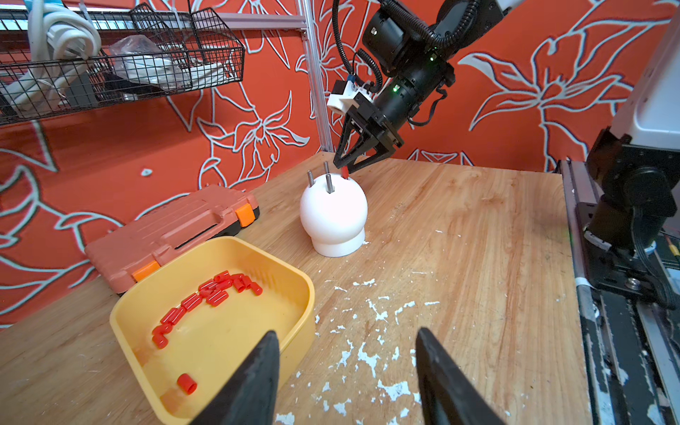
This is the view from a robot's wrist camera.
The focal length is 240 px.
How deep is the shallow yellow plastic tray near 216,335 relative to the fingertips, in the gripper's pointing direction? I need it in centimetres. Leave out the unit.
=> 14.5
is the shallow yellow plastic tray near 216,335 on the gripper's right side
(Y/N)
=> N.
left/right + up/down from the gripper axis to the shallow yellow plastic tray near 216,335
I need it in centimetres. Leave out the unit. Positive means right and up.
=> [-16.8, -19.6]
